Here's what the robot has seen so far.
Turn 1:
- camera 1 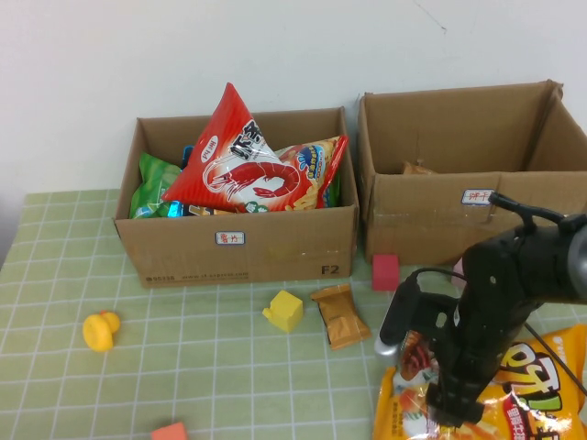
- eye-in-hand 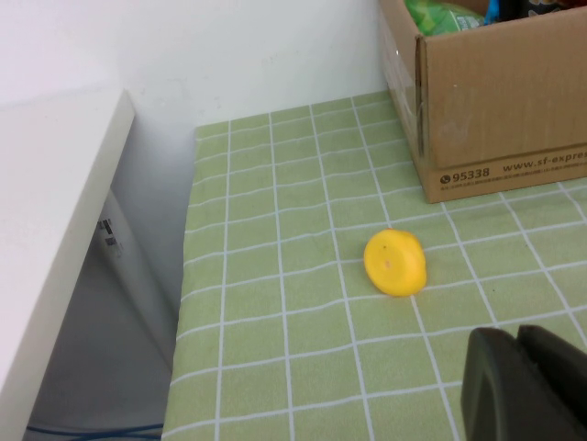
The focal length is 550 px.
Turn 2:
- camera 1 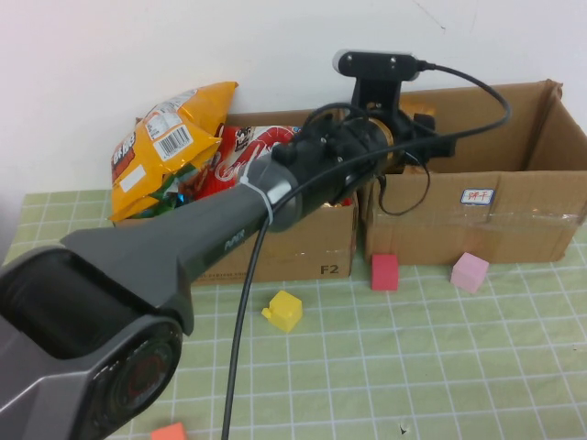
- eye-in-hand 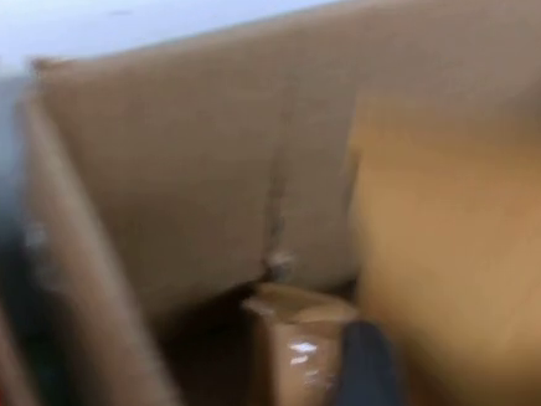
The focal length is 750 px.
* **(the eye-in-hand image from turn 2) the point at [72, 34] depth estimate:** 26.1 cm
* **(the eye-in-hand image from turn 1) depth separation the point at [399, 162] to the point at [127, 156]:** 17.1 cm
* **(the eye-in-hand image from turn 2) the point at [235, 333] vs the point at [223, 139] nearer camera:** the point at [223, 139]
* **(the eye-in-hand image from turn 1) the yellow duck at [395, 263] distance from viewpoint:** 41.0 cm
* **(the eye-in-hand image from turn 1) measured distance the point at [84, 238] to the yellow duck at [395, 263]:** 27.7 cm
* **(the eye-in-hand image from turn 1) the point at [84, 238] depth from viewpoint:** 49.9 cm
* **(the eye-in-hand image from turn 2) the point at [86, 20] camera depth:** 26.0 cm
